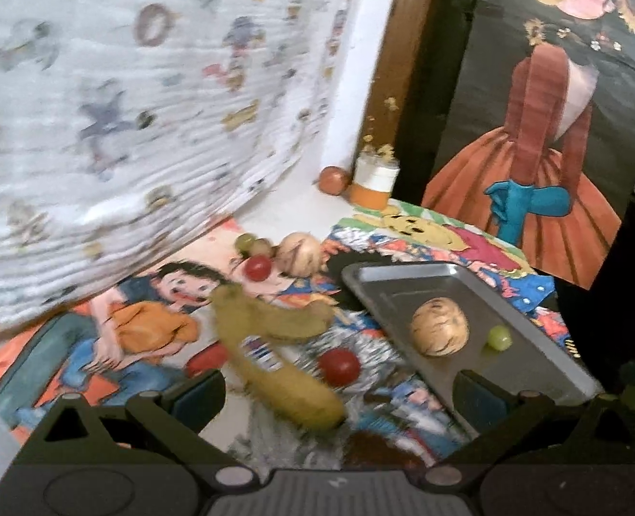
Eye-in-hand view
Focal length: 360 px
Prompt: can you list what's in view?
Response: there's a banana, some small red and green round fruits, pale brown round things, a metal tray, an orange-and-white jar, a patterned white cloth and a picture of a figure in an orange dress.

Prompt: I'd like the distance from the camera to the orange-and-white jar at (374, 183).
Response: Around 67.5 cm.

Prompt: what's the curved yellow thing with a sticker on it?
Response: a banana

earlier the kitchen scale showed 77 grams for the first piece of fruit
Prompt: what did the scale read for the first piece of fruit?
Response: it read 77 grams.

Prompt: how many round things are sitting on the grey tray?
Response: two of them

